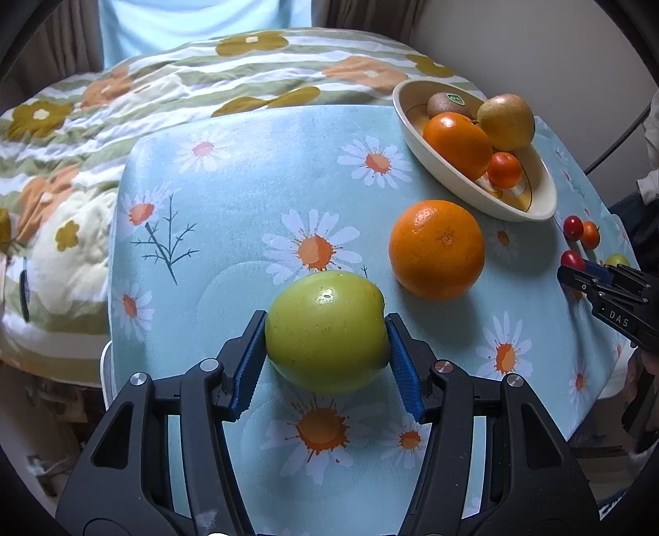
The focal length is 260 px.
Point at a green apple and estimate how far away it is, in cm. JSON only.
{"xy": [325, 330], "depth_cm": 8.3}
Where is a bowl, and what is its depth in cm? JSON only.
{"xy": [531, 200], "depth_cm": 19.7}
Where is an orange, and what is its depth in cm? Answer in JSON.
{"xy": [435, 240], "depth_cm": 11.7}
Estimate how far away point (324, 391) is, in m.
0.093
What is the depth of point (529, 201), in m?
0.197
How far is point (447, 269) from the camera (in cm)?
11.5
